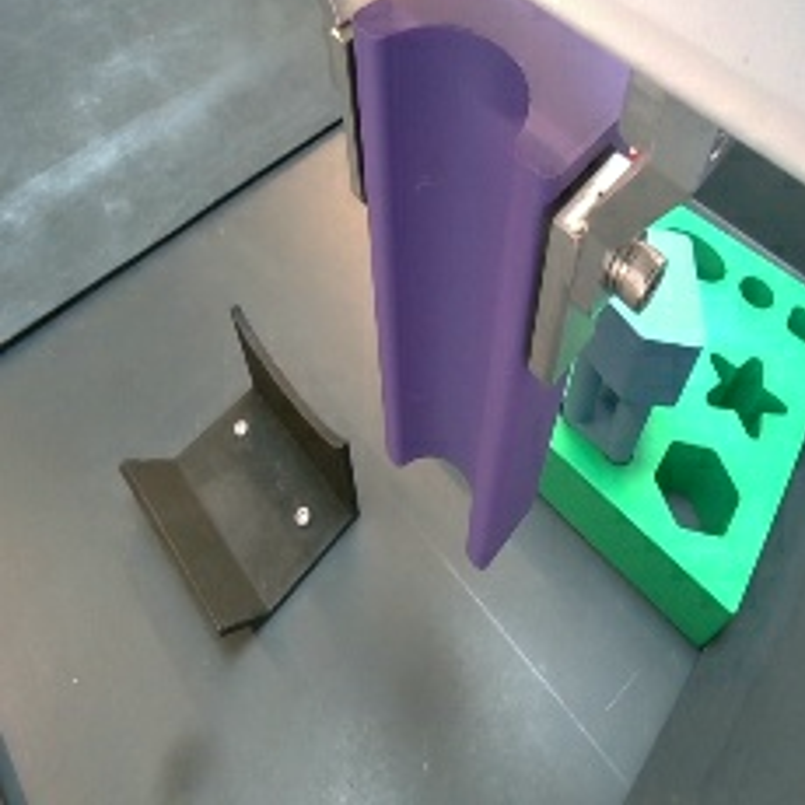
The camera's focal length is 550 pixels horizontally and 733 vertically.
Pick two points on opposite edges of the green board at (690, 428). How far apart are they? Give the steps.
Physical size ≈ 23.6 cm
Edges: (620, 569), (774, 263)
Size in pixels = √((774 - 620)² + (569 - 263)²) = 343 px
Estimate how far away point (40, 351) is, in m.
0.448
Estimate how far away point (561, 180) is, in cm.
11.0
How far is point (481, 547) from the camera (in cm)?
21.2
